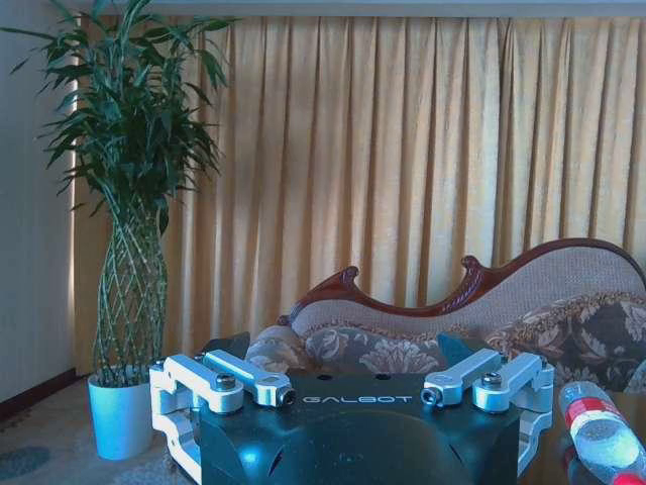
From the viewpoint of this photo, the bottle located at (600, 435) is 0.469 m away.
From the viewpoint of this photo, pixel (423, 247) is 2.413 m away.
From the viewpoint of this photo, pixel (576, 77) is 2.326 m away.
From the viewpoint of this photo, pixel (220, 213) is 2.479 m away.
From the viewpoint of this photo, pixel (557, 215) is 2.362 m away.
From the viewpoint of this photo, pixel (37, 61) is 2.197 m away.
